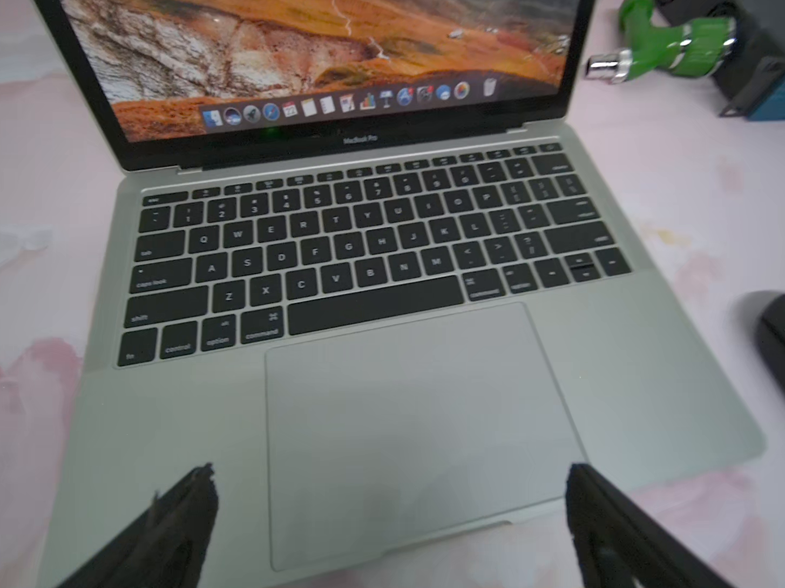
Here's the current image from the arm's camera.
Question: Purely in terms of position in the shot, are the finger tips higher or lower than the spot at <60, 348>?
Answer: In the shot, the finger tips appear lower than the spot at <60, 348>.

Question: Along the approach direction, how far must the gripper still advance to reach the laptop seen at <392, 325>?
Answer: I'd say 96 mm.

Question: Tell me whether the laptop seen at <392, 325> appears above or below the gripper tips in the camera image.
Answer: In the camera image, the laptop seen at <392, 325> is above the gripper tips.

